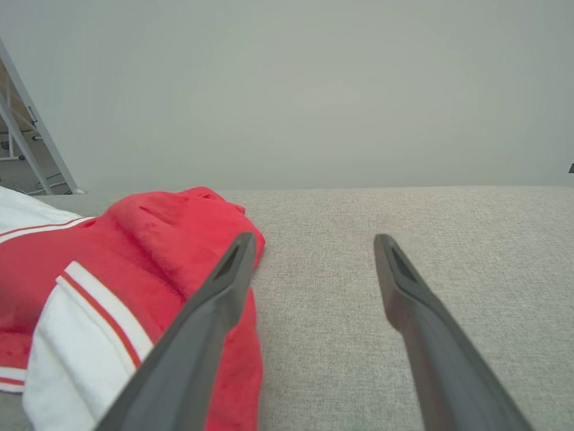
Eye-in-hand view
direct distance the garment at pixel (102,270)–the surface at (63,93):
636 mm
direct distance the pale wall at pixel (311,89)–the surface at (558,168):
515 mm
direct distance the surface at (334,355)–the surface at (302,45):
500 mm
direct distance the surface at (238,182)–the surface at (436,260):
516 mm
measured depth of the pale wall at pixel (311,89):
544 mm
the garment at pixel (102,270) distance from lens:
213 mm
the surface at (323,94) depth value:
546 mm
